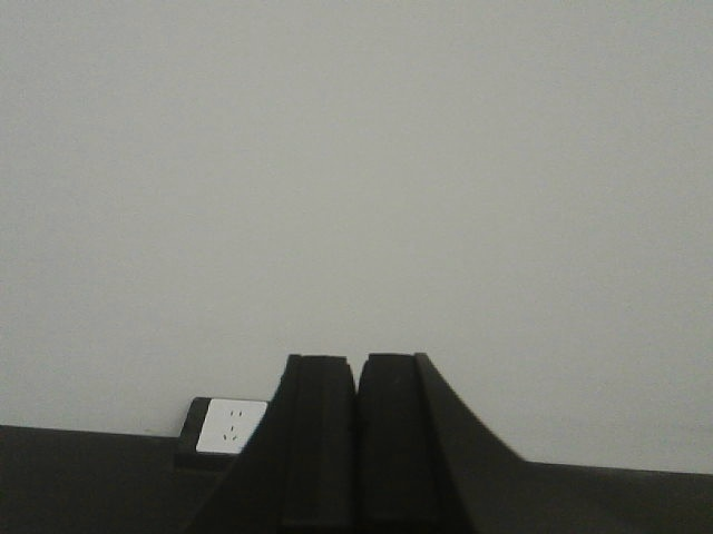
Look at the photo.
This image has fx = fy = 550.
**Distance from camera: which is greater, pixel <368, 435> or pixel <125, 434>?**
Pixel <125, 434>

**Distance from camera: which is greater, pixel <523, 270> or pixel <47, 512>?**
Pixel <523, 270>

**Pixel <284, 240> is how far from the camera in inches?**
32.9 inches

**Compute the depth of pixel <517, 102> in camera coordinates. (in inches)**
32.0 inches

**Estimate depth: pixel <700, 365>. (in inches)**
33.2 inches

